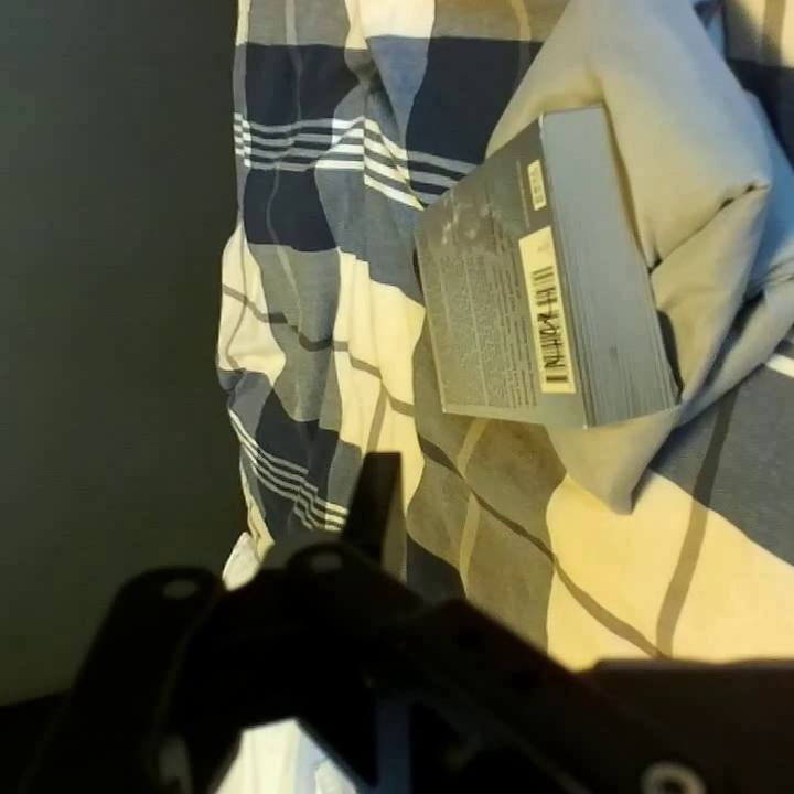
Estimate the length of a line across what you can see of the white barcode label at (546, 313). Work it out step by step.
Actual span: about 5.7 cm
Opposite edges: (534, 231), (558, 392)
Apparent span = sqrt((558 - 534)^2 + (392 - 231)^2) = 163 px
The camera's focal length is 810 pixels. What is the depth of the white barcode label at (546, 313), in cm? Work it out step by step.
Distance = focal length * actual span / apparent span = 810 * 5.7 / 163 = 28.3 cm
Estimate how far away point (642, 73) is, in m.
0.250
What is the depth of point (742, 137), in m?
0.224
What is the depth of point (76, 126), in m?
1.710
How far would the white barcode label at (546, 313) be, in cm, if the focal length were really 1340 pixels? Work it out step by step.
Distance = focal length * actual span / apparent span = 1340 * 5.7 / 163 = 46.9 cm
